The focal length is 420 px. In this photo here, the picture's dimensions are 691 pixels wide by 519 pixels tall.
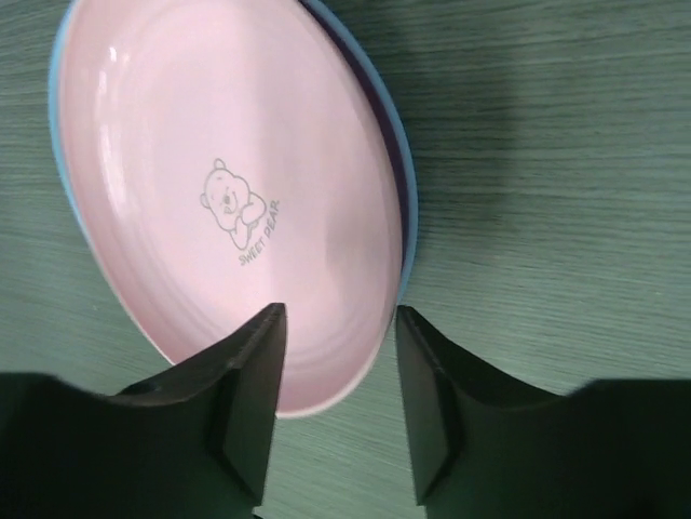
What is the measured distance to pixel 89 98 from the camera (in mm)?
192

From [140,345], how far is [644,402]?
0.341 m

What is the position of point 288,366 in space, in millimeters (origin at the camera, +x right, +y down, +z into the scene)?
(-28, 51, 203)

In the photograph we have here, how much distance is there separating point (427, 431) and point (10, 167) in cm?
34.5

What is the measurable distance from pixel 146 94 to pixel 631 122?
0.635ft

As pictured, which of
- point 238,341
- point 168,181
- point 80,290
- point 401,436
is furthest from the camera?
point 80,290

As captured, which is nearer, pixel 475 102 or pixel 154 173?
pixel 475 102

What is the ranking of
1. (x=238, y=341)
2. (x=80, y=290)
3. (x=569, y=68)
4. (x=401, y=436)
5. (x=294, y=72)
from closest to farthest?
(x=238, y=341) < (x=569, y=68) < (x=294, y=72) < (x=401, y=436) < (x=80, y=290)

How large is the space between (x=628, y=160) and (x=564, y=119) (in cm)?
2.5

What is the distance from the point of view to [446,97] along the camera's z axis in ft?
0.507

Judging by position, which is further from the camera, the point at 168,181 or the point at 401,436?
the point at 401,436

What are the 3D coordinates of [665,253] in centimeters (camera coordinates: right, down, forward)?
(11.0, -0.2, 14.4)

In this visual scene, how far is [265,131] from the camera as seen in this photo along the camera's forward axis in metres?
0.175

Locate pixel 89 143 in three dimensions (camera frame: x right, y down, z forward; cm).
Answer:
(-12.6, -5.6, 20.4)

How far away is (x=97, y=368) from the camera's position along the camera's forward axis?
0.363 metres

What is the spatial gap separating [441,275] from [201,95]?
13.0 cm

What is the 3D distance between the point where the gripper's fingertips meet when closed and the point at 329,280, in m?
0.039

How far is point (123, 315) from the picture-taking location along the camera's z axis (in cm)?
31.1

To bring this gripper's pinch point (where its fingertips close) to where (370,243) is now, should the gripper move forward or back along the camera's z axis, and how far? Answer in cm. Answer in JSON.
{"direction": "forward", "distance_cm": 1.9}

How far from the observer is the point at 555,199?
0.152 m

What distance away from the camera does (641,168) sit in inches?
5.40

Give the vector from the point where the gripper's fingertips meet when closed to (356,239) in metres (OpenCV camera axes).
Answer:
(0.007, -0.026, 0.023)

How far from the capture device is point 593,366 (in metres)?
0.171

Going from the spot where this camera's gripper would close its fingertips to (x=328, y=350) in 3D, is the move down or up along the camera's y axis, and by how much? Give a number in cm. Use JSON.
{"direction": "down", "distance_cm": 2.4}

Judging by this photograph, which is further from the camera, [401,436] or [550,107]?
[401,436]

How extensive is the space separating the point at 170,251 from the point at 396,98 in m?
0.145

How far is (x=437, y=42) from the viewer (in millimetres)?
148
